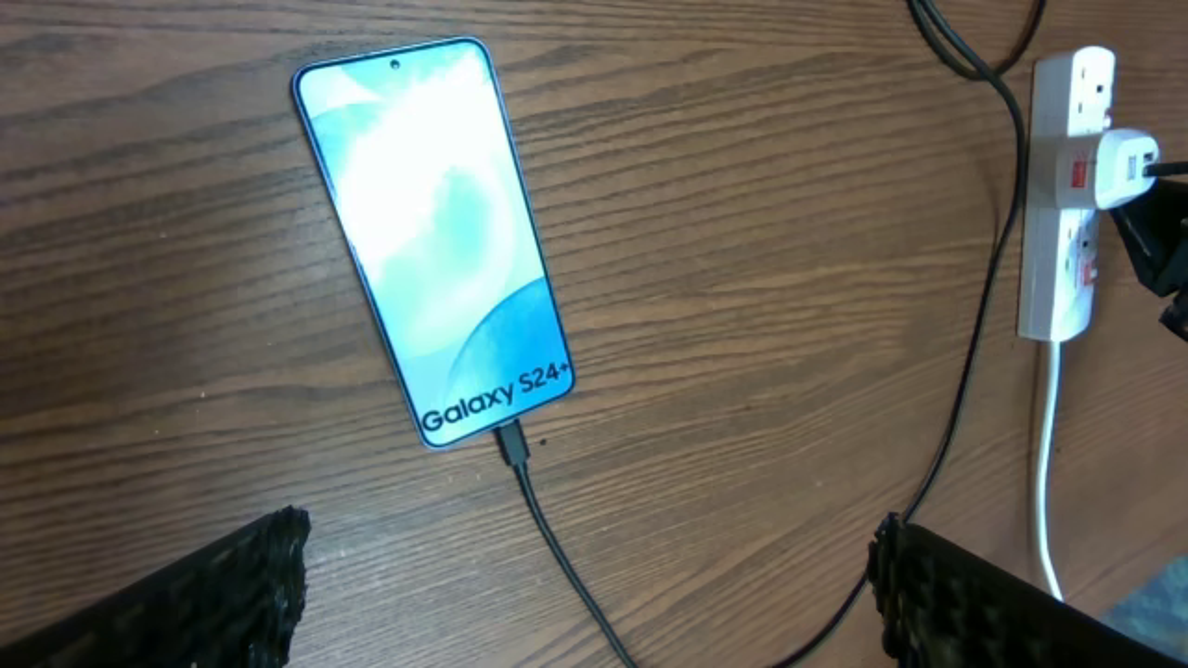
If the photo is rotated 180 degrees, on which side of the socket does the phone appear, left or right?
Right
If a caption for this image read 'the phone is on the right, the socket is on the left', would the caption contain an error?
Yes
